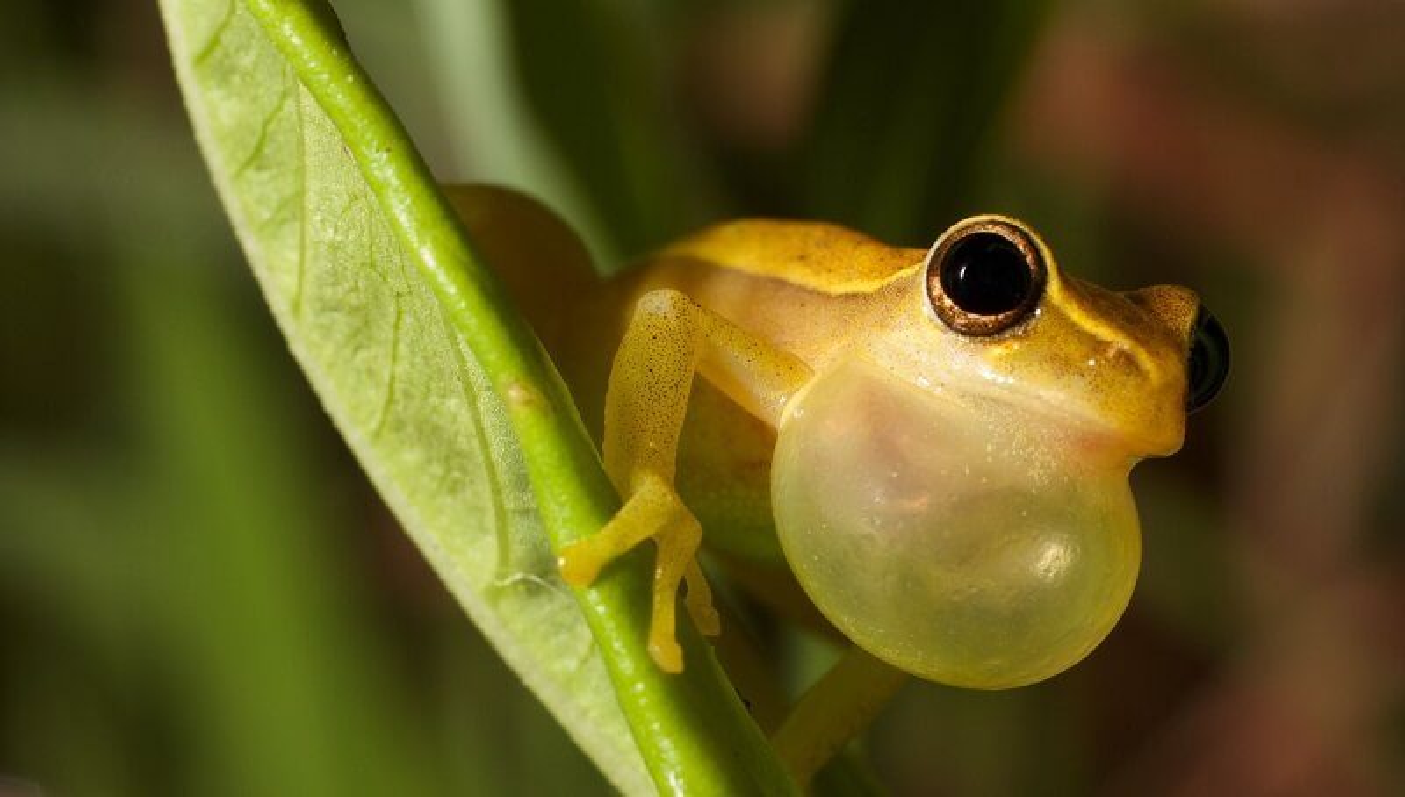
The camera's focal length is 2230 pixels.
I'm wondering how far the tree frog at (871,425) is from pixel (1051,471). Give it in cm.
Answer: 0.5 cm
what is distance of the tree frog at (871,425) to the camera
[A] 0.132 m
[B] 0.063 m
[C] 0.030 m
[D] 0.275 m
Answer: B
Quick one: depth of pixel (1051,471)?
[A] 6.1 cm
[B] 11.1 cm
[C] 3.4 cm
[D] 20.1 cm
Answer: A
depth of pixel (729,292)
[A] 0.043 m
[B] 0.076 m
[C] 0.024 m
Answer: B
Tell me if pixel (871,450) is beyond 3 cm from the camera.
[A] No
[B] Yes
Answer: B
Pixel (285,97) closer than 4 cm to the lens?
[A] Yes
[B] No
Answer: B
